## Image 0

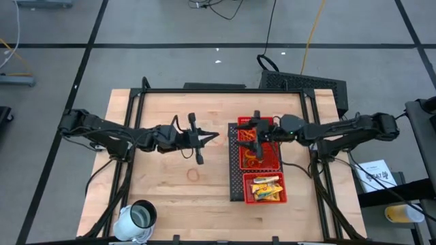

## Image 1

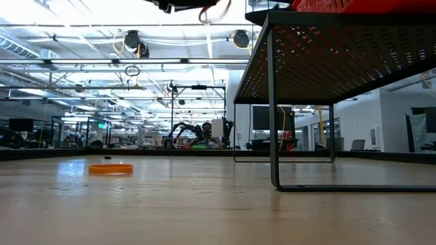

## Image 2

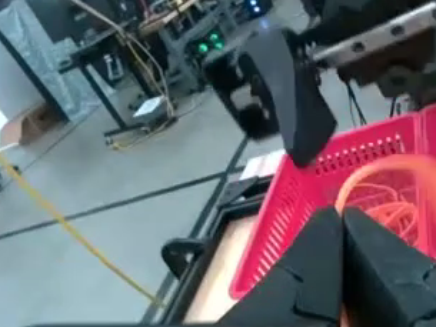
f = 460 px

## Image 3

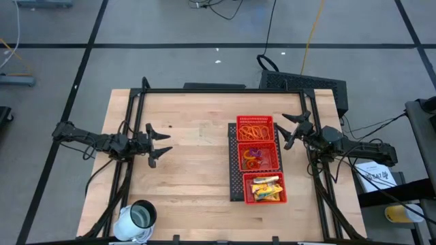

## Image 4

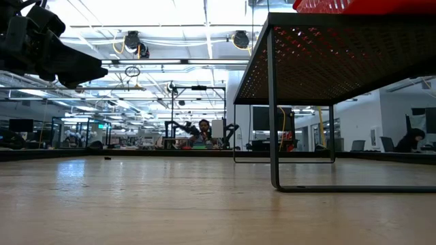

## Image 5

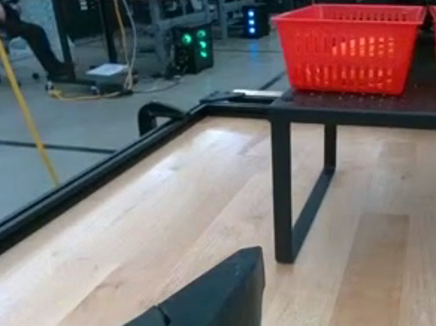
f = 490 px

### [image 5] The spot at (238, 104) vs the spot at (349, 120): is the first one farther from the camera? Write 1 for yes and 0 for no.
1

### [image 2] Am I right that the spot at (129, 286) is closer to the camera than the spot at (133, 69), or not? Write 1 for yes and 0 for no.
1

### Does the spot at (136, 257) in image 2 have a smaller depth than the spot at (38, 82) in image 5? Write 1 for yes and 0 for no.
1

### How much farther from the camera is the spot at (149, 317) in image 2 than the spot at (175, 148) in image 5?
1.45 meters.

